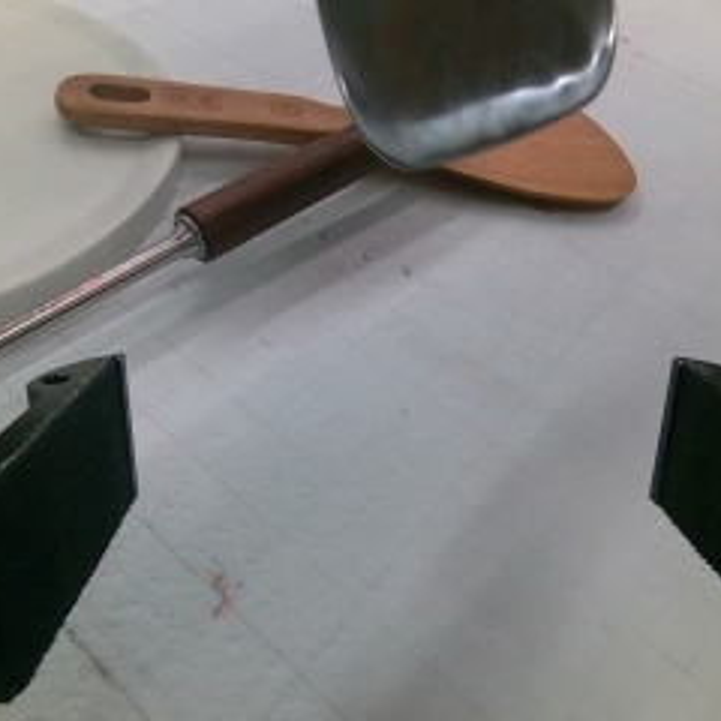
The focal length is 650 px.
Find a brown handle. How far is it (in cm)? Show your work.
Location: (262, 199)
Endpoints: (267, 167), (291, 215)
Apparent span = √((291 - 267)² + (215 - 167)²) = 54 px
Real span ≈ 1.6 cm
Depth = focal length · real span / apparent span = 650 · 1.6 / 54 = 19.3 cm
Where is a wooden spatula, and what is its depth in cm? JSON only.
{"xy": [563, 166], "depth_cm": 25.8}
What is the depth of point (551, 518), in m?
0.162
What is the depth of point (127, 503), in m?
0.102
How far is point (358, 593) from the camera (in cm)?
14.2
